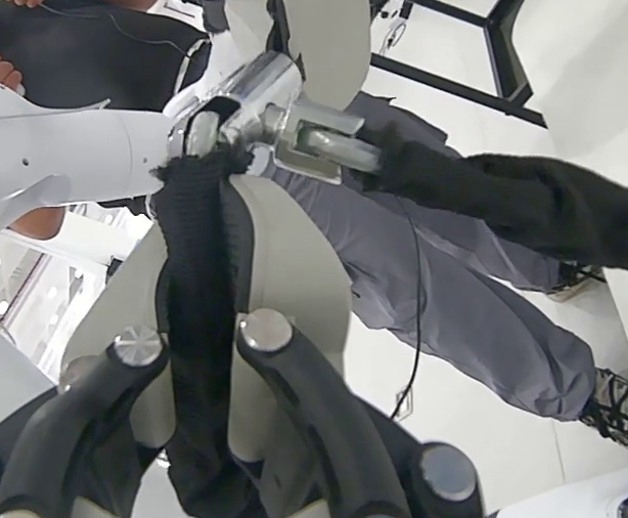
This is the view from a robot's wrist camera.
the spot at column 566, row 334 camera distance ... 40.3 in.
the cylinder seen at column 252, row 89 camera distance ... 4.9 in.
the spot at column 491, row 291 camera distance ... 38.9 in.
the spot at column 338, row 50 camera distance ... 6.4 in.
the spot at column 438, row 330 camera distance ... 37.6 in.
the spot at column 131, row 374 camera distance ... 3.1 in.
